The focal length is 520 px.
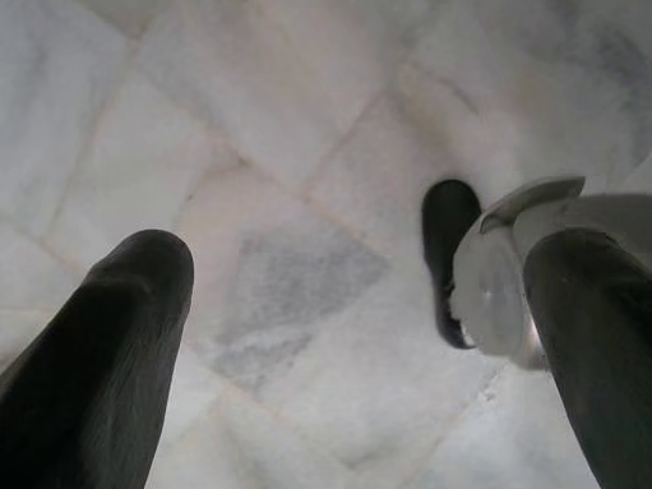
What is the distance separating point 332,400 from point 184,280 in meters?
0.550

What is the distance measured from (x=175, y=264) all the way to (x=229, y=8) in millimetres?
554

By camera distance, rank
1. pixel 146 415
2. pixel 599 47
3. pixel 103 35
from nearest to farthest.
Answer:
pixel 146 415 < pixel 599 47 < pixel 103 35

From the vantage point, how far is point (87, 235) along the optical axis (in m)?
0.628

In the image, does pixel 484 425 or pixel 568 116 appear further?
pixel 484 425

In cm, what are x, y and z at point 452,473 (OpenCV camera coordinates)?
(14.8, 26.7, 61.4)

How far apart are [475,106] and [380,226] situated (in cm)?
16.5

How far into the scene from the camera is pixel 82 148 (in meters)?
0.615

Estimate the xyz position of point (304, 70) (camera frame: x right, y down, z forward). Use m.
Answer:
(-0.024, -0.193, 0.571)

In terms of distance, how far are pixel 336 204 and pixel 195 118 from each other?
190 mm

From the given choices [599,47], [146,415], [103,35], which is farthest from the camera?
[103,35]

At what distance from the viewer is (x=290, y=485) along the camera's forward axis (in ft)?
2.080

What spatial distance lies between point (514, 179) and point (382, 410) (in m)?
0.303

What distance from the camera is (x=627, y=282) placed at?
3.07 inches

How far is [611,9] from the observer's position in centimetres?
52.9

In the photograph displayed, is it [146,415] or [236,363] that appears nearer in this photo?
[146,415]

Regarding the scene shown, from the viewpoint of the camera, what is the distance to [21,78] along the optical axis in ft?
2.010

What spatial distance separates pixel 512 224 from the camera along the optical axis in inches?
9.60

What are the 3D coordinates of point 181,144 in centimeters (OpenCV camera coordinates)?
(-16.7, -11.6, 59.9)

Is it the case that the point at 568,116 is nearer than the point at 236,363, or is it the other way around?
the point at 568,116

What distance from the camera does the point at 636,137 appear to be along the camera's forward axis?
546 millimetres

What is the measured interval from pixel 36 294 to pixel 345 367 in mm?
394

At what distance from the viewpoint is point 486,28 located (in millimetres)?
544
